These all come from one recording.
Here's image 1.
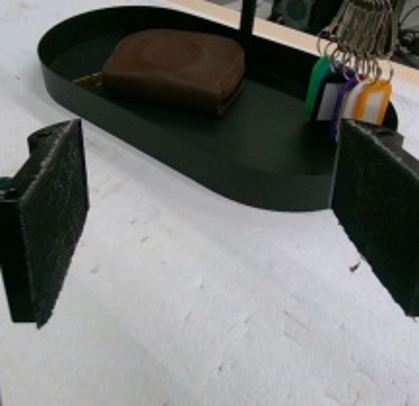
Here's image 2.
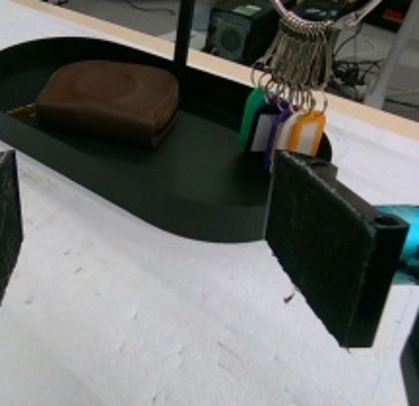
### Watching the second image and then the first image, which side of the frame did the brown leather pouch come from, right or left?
Left.

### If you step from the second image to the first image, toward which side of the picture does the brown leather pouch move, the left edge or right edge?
Right edge.

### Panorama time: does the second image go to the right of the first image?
Yes.

